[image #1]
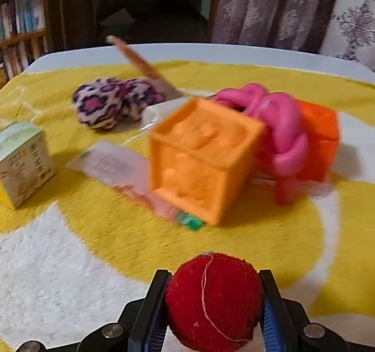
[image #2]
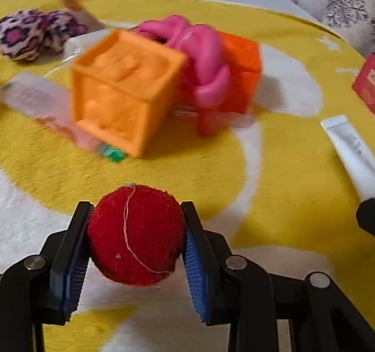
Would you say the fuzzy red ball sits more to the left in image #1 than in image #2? No.
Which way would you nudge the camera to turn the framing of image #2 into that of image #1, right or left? Left.
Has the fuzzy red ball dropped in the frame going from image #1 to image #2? No.
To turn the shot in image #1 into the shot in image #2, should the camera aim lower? Yes.
